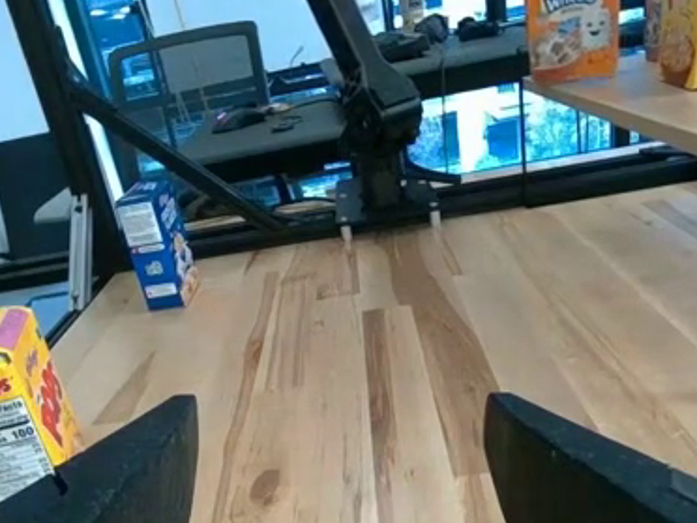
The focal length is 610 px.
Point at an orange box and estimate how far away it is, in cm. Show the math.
Position in the image: (572, 2)
Edge pixels: (527, 29), (617, 29)
Apparent size = 617 - 527 = 90 px
Actual size ≈ 7.6 cm
Distance from the camera = focal length * actual size / apparent size = 610 * 7.6 / 90 = 51.5 cm
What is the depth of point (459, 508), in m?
0.321
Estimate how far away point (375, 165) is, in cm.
71.6
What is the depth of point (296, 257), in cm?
71.5
